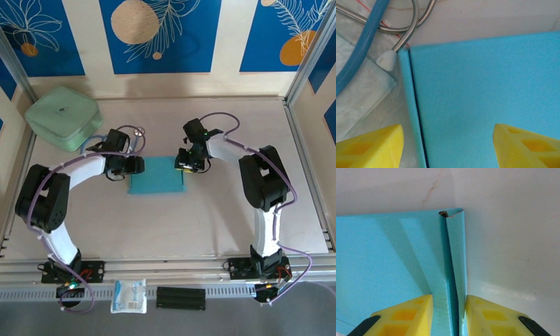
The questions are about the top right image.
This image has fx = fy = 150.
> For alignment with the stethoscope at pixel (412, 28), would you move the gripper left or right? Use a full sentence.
Horizontally, the stethoscope at pixel (412, 28) is offset from the gripper to the left.
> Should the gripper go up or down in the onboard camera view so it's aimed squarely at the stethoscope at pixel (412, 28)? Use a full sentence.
From the wrist cam's viewpoint, getting the tool on the stethoscope at pixel (412, 28) means going up.
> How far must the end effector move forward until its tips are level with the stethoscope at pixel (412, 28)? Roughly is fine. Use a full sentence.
The approach-axis offset between the TCP and the stethoscope at pixel (412, 28) is 0.05 meters.
